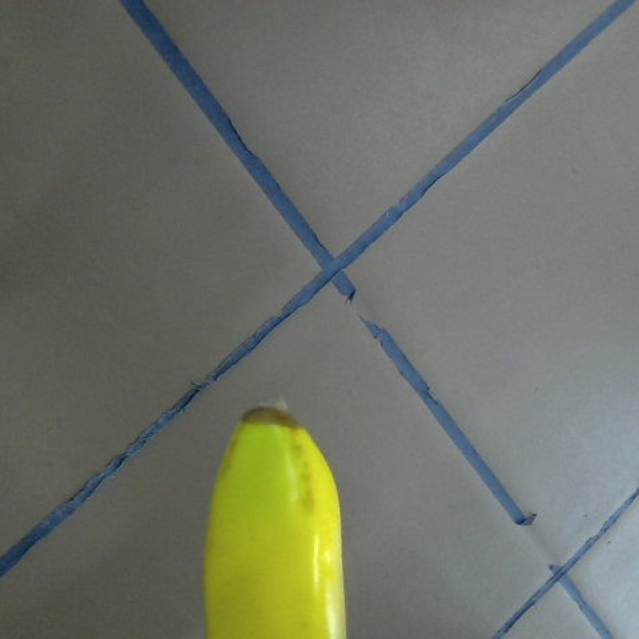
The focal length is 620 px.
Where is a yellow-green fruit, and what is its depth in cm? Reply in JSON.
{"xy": [274, 575], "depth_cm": 16.7}
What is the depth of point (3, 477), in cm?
35.1
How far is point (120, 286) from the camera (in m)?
0.345
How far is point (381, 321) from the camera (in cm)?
41.9
